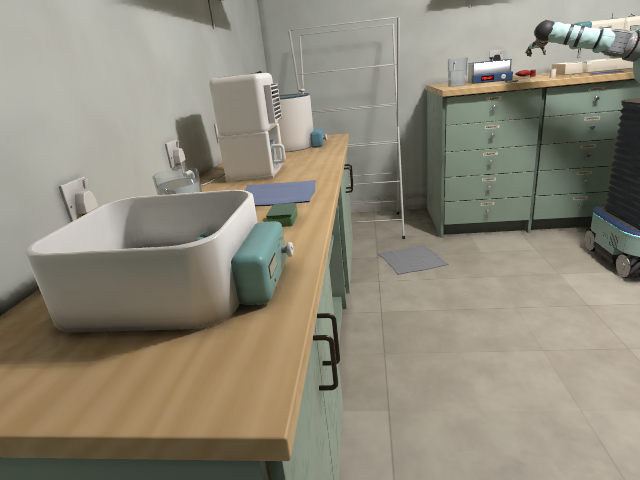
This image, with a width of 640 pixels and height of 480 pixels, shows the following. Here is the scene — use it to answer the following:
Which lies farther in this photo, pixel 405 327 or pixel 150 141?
pixel 405 327

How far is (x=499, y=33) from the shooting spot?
270.0 cm

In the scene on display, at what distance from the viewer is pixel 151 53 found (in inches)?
52.62

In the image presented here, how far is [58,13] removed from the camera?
36.76 inches

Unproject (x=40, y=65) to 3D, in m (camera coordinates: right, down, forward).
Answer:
(-0.592, -0.369, 0.873)

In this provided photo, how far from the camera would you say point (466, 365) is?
1.54m

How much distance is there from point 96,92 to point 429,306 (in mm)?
1556

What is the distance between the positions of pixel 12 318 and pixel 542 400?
57.96 inches

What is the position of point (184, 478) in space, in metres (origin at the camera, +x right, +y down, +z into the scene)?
(-0.160, 0.282, 0.488)

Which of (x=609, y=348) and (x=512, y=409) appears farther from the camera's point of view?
(x=609, y=348)

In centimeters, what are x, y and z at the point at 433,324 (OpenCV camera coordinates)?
(49.5, 36.9, 179.9)

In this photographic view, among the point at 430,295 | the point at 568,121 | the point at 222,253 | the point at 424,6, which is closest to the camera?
the point at 222,253

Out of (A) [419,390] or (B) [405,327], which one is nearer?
(A) [419,390]

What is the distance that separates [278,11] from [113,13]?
1.89 meters

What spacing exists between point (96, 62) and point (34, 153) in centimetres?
35.0

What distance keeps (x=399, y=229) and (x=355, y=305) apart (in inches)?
39.58

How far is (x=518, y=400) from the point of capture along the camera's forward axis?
1365mm

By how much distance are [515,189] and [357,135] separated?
3.803 ft

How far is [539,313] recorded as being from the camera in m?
1.80

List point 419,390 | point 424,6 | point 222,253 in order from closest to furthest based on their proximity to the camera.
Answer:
point 222,253 → point 419,390 → point 424,6

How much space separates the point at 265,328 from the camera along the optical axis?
0.62m

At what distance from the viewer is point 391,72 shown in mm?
2852

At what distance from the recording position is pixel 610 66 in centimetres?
232.9
